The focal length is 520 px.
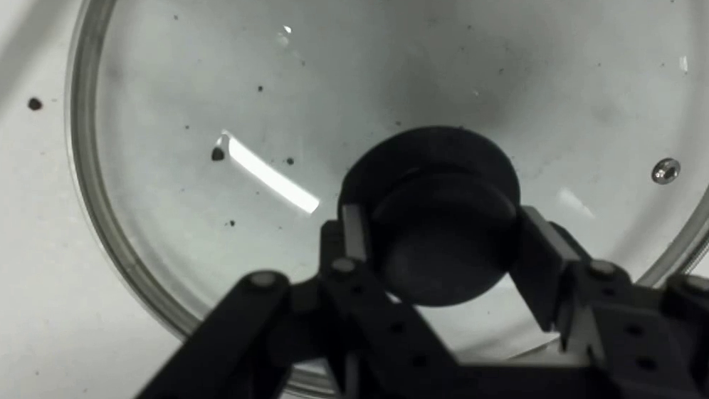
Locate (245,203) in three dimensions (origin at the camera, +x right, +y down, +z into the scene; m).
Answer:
(-0.047, 0.002, 0.225)

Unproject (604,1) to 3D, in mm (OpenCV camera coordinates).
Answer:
(97, -77, 202)

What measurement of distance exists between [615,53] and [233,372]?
19.6cm

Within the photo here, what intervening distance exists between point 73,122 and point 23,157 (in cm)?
3.1

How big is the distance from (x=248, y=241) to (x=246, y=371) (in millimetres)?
142

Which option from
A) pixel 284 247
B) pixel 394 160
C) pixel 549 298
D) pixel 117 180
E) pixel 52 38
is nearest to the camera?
pixel 549 298

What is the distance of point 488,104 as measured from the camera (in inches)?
8.50

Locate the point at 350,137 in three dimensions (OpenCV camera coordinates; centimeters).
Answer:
(-0.2, -2.6, 21.6)

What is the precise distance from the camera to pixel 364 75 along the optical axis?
8.07 inches

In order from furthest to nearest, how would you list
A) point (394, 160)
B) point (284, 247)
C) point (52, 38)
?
point (284, 247) → point (52, 38) → point (394, 160)

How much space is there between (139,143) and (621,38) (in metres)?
0.198

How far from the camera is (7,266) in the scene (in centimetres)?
22.7

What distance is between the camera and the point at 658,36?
0.691ft

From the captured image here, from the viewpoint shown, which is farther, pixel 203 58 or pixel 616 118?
pixel 616 118

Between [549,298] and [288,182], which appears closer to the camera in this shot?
[549,298]

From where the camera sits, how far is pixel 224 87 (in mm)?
201

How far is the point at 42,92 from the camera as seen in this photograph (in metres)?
0.196

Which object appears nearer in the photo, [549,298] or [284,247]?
[549,298]

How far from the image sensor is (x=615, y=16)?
20.5 centimetres

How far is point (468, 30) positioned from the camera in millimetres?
201

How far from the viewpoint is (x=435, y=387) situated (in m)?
0.082

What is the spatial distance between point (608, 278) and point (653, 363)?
0.037m

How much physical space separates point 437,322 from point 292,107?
0.132 m
